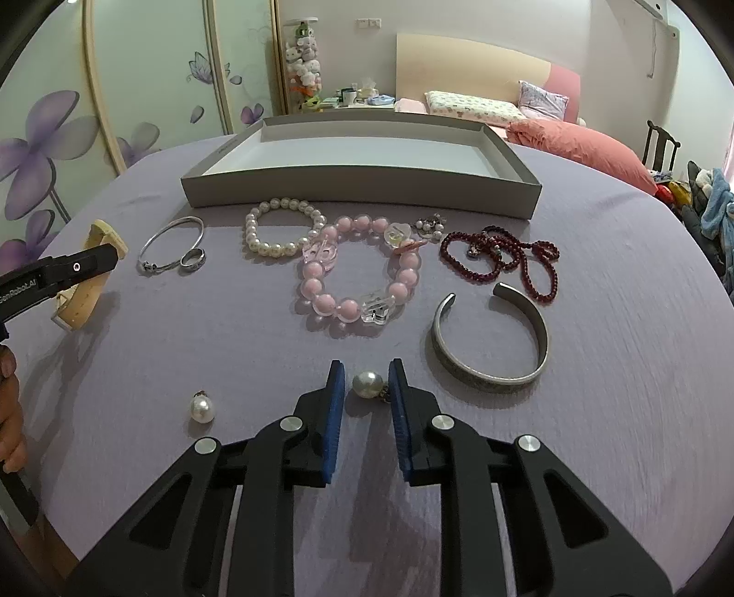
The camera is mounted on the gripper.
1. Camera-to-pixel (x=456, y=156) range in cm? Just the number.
29.7
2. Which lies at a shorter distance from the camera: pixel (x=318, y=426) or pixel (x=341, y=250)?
pixel (x=318, y=426)
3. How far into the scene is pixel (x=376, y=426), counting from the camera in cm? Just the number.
11.3
